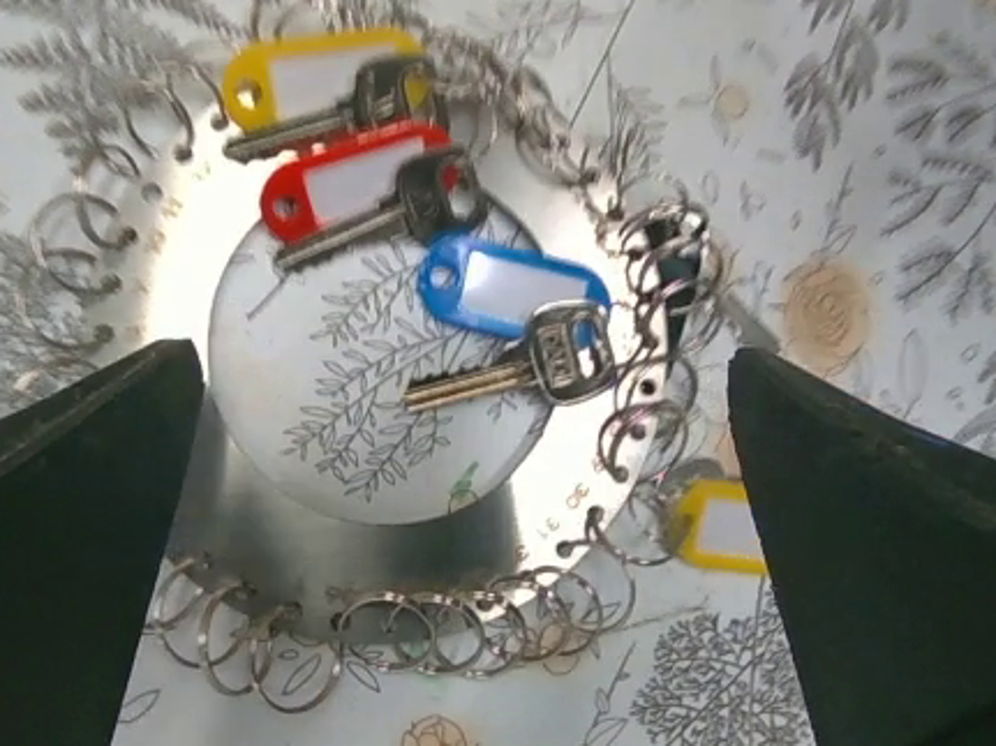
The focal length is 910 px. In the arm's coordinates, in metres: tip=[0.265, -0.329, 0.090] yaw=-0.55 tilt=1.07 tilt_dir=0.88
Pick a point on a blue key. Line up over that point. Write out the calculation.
Blue key: at (479, 285)
Spot straight below the gripper: (385, 383)
Gap right in the image: about 0.023 m
Gap up in the image: about 0.024 m
Image right, in the arm's axes = (cos(yaw), sin(yaw)) = (cos(-0.55), sin(-0.55)) = (0.853, -0.523)
Image up, in the arm's axes = (-sin(yaw), cos(yaw)) = (0.523, 0.853)
Move = gap right * image right + gap up * image up = 0.023 * (0.853, -0.523) + 0.024 * (0.523, 0.853) = (0.032, 0.008) m
New position = tip + move = (0.265, -0.329) + (0.032, 0.008) = (0.297, -0.321) m
Length of the move = sqrt(0.032^2 + 0.008^2) = 0.033 m
Lined up already (within 0.02 m)? 0.033 >= 0.02, so no
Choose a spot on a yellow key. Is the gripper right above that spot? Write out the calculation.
Yellow key: at (290, 77)
Spot straight below the gripper: (385, 383)
Gap right in the image: about -0.026 m
Gap up in the image: about 0.070 m
Image right, in the arm's axes = (cos(yaw), sin(yaw)) = (cos(-0.55), sin(-0.55)) = (0.853, -0.523)
Image up, in the arm's axes = (-sin(yaw), cos(yaw)) = (0.523, 0.853)
Move = gap right * image right + gap up * image up = -0.026 * (0.853, -0.523) + 0.070 * (0.523, 0.853) = (0.014, 0.073) m
New position = tip + move = (0.265, -0.329) + (0.014, 0.073) = (0.279, -0.256) m
Length of the move = sqrt(0.014^2 + 0.073^2) = 0.074 m
Lined up (within 0.02 m)? 0.074 >= 0.02, so no
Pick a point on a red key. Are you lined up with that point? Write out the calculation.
Red key: at (336, 181)
Spot straight below the gripper: (385, 383)
Gap right in the image: about -0.013 m
Gap up in the image: about 0.047 m
Image right, in the arm's axes = (cos(yaw), sin(yaw)) = (cos(-0.55), sin(-0.55)) = (0.853, -0.523)
Image up, in the arm's axes = (-sin(yaw), cos(yaw)) = (0.523, 0.853)
Move = gap right * image right + gap up * image up = -0.013 * (0.853, -0.523) + 0.047 * (0.523, 0.853) = (0.013, 0.047) m
New position = tip + move = (0.265, -0.329) + (0.013, 0.047) = (0.278, -0.282) m
Length of the move = sqrt(0.013^2 + 0.047^2) = 0.049 m
Lined up (within 0.02 m)? 0.049 >= 0.02, so no
